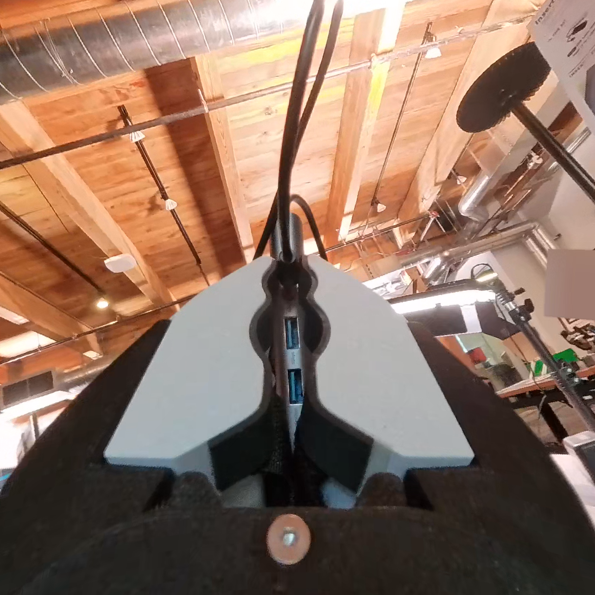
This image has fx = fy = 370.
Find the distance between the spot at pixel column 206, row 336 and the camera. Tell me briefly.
Close to 9 cm.
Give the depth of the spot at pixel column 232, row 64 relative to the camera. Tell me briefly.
Around 261 cm.
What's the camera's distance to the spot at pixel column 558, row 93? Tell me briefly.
Around 307 cm.
